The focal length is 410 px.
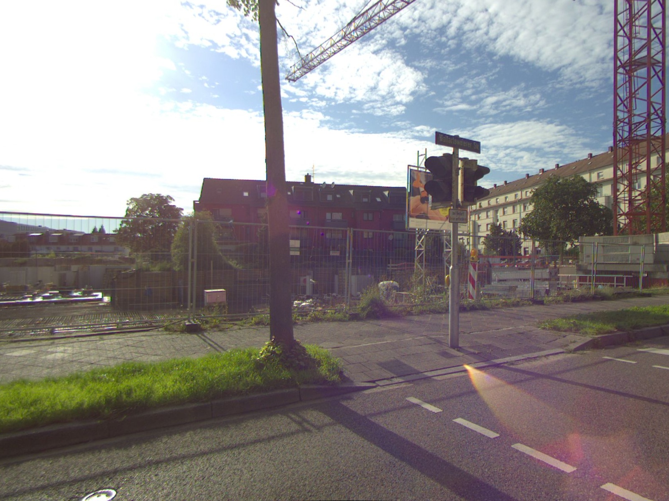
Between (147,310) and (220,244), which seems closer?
(147,310)

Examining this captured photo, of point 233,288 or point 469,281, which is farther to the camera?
point 233,288

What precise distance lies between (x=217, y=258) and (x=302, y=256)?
438 inches

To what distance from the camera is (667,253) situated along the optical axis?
22.1m

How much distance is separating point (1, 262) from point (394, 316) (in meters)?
82.2

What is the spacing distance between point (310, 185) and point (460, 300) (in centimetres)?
5351

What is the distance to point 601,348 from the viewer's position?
7.22 meters

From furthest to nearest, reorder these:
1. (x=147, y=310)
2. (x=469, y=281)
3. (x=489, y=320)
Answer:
1. (x=147, y=310)
2. (x=469, y=281)
3. (x=489, y=320)

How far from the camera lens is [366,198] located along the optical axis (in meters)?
66.2

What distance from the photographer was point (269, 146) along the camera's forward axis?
5.29 meters

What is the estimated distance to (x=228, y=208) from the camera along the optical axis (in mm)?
60592

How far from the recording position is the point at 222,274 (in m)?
42.5

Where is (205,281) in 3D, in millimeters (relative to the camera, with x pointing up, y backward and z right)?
(-2956, -41665, -12913)

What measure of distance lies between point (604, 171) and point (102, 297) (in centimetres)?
7343

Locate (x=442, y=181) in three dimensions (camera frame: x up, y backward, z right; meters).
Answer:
(1.07, -6.59, 1.74)

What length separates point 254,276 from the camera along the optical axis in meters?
43.7

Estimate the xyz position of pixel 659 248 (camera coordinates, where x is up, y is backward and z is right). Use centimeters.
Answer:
(13, -2307, 1864)

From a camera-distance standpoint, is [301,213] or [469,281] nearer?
[469,281]

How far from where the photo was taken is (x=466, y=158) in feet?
22.4

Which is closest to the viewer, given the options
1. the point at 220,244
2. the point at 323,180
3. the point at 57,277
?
the point at 220,244

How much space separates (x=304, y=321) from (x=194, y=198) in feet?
193

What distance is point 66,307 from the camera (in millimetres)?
32867

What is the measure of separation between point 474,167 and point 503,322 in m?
3.68
